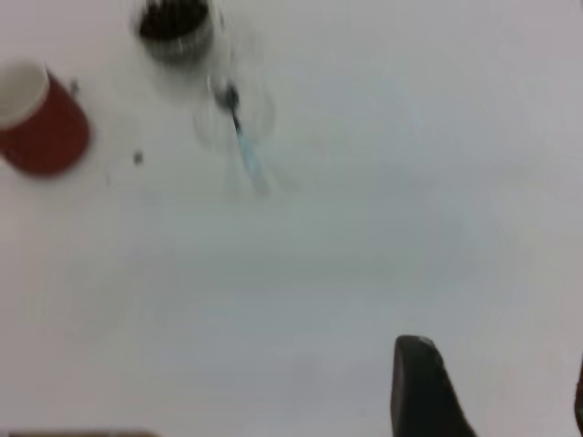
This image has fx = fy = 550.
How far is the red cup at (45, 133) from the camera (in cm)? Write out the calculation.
True size ≈ 10.7 cm
Opposite edges: (45, 66), (45, 175)
Apparent size = 175 − 66 = 109 px
Depth = focal length × true size ÷ apparent size = 550 × 10.7 ÷ 109 = 54.0 cm
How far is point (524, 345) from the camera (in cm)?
44.4
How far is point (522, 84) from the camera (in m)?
0.560
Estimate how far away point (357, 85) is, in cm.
58.2
